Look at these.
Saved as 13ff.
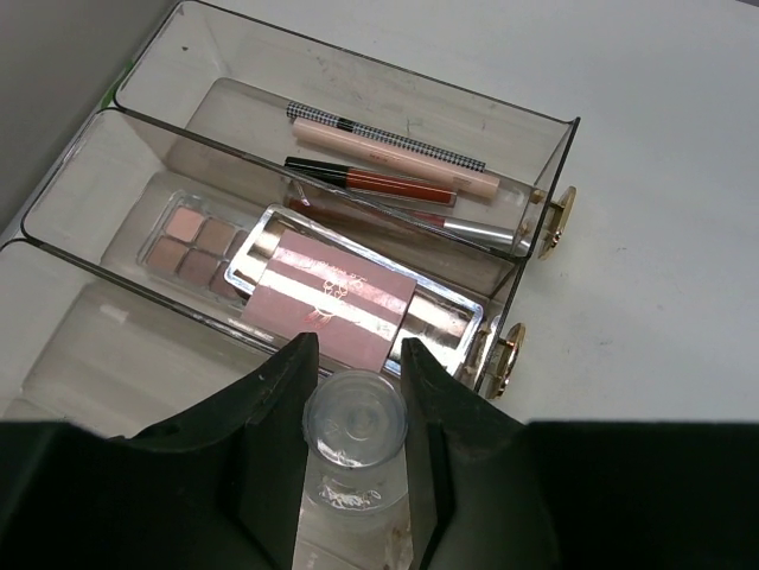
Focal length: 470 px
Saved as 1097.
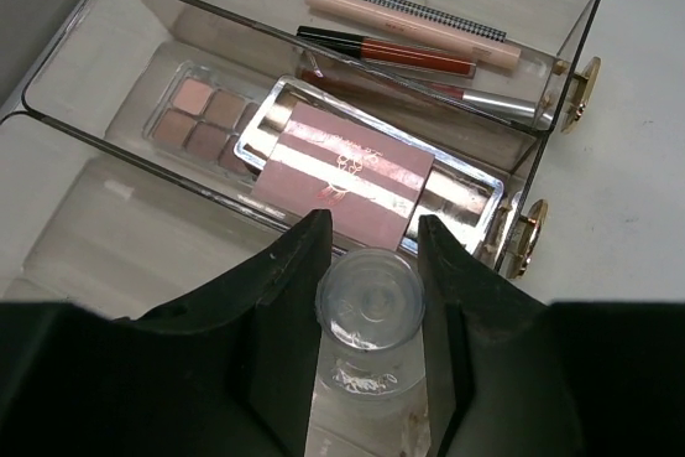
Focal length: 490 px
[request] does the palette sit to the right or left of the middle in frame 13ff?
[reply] left
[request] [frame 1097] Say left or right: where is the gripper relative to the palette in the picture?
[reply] right
